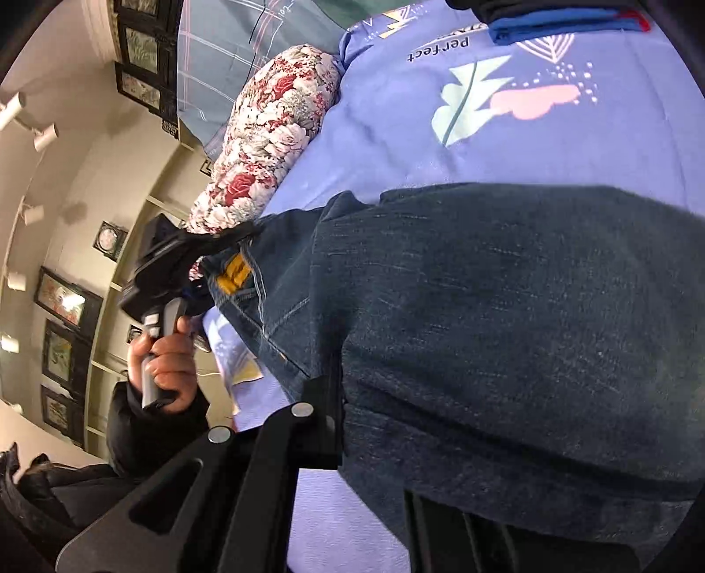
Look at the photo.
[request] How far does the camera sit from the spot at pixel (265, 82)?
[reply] Close to 52.9cm.
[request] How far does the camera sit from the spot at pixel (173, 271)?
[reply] Close to 23.1cm.
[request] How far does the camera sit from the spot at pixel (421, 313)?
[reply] Close to 13.4cm.
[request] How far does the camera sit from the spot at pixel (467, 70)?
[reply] Close to 21.7cm.
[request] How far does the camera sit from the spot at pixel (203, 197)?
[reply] Close to 56.9cm.
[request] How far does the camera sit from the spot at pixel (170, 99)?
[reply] Close to 115.7cm.
